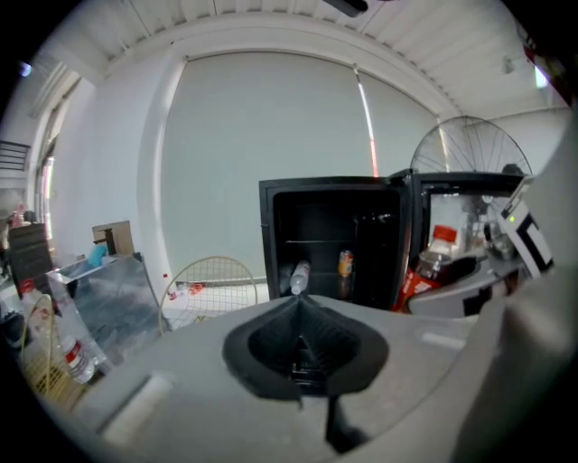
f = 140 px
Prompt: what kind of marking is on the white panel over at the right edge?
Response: it has a thick black angular outline on it, like part of a square marker.

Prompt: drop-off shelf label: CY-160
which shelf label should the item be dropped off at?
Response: CY-160

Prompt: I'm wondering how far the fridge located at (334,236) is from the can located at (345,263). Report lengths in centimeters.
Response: 13.2 cm

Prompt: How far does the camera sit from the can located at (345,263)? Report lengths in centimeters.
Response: 57.4 cm

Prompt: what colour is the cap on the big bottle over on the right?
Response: the cap is red.

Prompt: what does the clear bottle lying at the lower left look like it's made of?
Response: clear plastic

